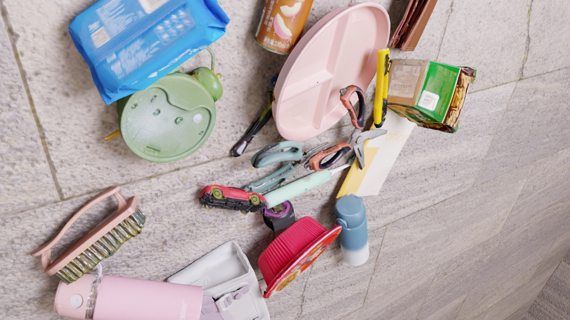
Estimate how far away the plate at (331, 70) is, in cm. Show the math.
Opposite edges: (380, 5), (278, 132)
Physical size across the line of sight ≈ 24.0 cm
Apparent size = sqrt((380 - 278)^2 + (132 - 5)^2) = 163 px
Focal length ≈ 410 px
Distance = focal length * physical size / apparent size = 410 * 24.0 / 163 = 60.4 cm
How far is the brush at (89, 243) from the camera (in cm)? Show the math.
Opposite edges: (44, 271), (138, 198)
Physical size across the line of sight ≈ 15.9 cm
Apparent size = sqrt((138 - 44)^2 + (271 - 198)^2) = 119 px
Distance = focal length * physical size / apparent size = 410 * 15.9 / 119 = 54.8 cm
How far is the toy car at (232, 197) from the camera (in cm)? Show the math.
Opposite edges: (199, 195), (265, 203)
Physical size across the line of sight ≈ 10.5 cm
Apparent size = sqrt((265 - 199)^2 + (203 - 195)^2) = 66 px
Distance = focal length * physical size / apparent size = 410 * 10.5 / 66 = 65.2 cm
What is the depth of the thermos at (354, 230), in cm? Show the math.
Opposite edges: (347, 195), (357, 265)
Physical size across the line of sight ≈ 15.0 cm
Apparent size = sqrt((357 - 347)^2 + (265 - 195)^2) = 71 px
Distance = focal length * physical size / apparent size = 410 * 15.0 / 71 = 86.6 cm
